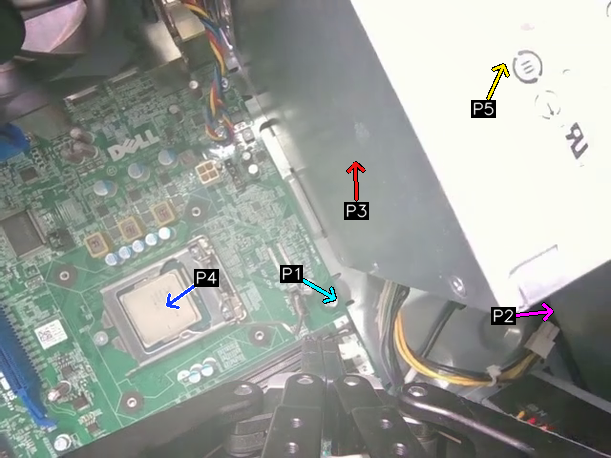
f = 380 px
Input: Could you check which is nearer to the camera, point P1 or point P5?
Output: Point P5 is in front.
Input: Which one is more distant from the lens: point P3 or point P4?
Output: Point P4 is farther.
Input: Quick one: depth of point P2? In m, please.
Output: Somewhere near 0.223m.
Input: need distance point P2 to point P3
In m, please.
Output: Around 0.186m, point to point.
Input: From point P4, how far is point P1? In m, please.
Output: Straight line: 0.088m.
